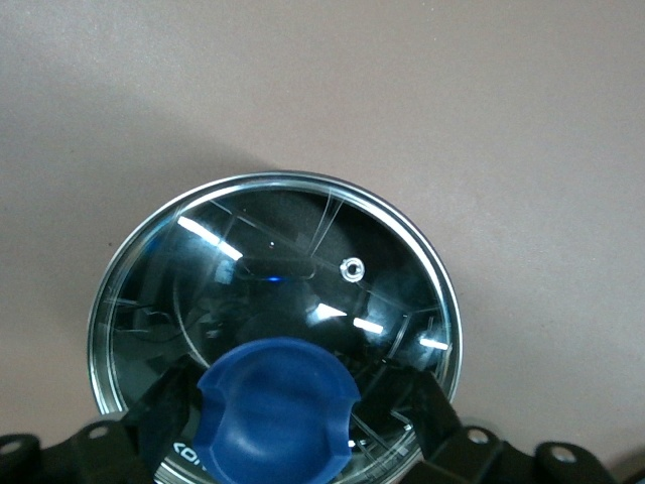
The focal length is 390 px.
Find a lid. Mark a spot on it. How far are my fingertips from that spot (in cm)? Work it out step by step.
Where the fingertips would meet: at (301, 394), depth ≈ 16.4 cm
Lid: at (260, 256), depth ≈ 21.7 cm
Ahead = object depth − fingertip depth = 21.7 − 16.4 = 5.3 cm
Right of the fingertips ≈ -2.6 cm
Down from the fingertips ≈ -5.7 cm
Straight-line distance = √(ahead² + right² + down²) = √(5.3² + (-2.6)² + (-5.7)²) = 8.2 cm
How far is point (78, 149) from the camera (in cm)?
23.4
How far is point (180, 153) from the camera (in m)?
0.238
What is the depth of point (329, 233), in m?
0.220
